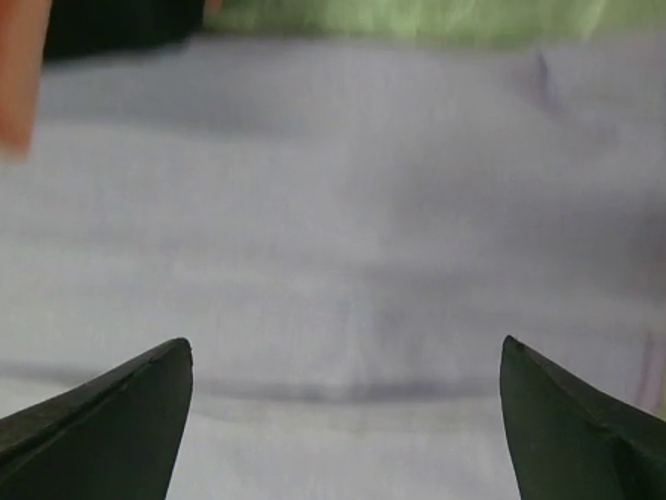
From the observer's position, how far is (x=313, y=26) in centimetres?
20.6

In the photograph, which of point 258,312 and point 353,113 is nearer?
point 353,113

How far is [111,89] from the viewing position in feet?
0.771

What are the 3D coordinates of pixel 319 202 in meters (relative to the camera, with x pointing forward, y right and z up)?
(0.221, -0.005, 0.017)

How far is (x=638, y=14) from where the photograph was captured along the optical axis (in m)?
0.175

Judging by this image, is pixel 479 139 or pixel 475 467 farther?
pixel 475 467

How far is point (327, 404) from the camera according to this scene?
0.796 feet

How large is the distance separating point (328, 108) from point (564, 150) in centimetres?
8.2

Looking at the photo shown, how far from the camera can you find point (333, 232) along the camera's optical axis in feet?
0.730

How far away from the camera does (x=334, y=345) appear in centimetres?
23.4

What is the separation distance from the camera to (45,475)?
3.25 inches

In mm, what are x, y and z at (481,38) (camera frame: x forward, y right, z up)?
(190, 48, 68)

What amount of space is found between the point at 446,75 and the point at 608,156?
59 mm

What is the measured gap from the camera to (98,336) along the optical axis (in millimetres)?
269

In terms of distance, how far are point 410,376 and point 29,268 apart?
17.8 cm

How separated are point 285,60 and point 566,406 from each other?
0.520ft

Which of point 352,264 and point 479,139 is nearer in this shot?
point 479,139

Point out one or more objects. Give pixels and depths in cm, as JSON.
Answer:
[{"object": "purple cloth", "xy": [368, 195], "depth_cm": 21.5}]
